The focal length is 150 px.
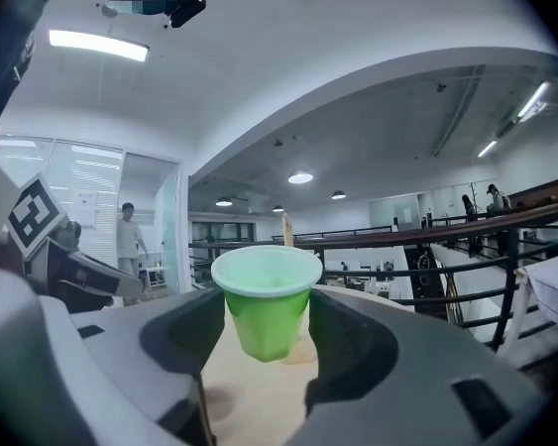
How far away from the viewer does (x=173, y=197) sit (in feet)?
6.374

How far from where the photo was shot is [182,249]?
1862mm

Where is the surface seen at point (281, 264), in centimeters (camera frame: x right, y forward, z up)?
(0.2, 11.1, -3.1)

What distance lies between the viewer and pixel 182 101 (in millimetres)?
1659

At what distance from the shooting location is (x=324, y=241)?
96.2cm

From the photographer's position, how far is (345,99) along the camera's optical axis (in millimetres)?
2047

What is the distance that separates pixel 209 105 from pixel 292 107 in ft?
5.563

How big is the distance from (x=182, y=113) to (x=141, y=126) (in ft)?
2.395

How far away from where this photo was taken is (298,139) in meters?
3.127

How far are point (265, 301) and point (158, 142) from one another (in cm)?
273.1

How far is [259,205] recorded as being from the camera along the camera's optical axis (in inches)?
203.83

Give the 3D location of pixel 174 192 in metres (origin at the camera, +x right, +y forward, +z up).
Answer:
(-1.562, 1.927, 0.447)

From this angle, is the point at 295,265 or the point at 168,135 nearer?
the point at 295,265

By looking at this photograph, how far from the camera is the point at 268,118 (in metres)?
1.136

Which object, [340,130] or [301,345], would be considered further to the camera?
[340,130]

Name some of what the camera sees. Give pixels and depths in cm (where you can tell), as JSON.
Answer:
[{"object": "mug tree", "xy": [286, 227], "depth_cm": 35.5}, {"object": "green cup", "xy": [266, 282]}]

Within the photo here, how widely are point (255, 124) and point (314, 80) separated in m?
0.635

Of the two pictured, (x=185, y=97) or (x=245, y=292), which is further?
(x=185, y=97)
